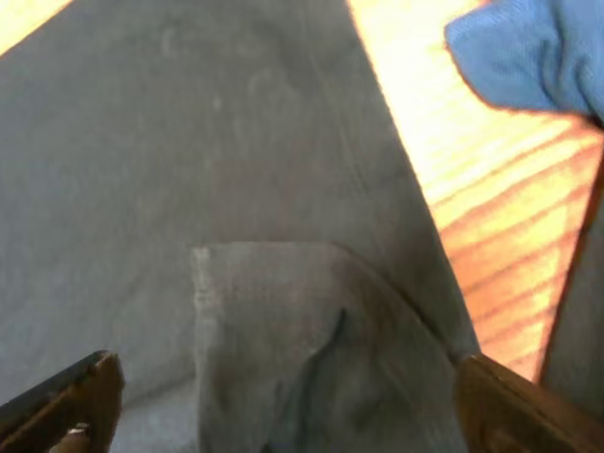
The distance from the camera to the cloth located at (551, 54) comes out to 13.1 centimeters.
Horizontally, the cloth located at (551, 54) is offset from the gripper to the right.
For the arm to point straight at the cloth located at (551, 54), its up/down shift in the gripper's own frame is 6.7 centimeters up.
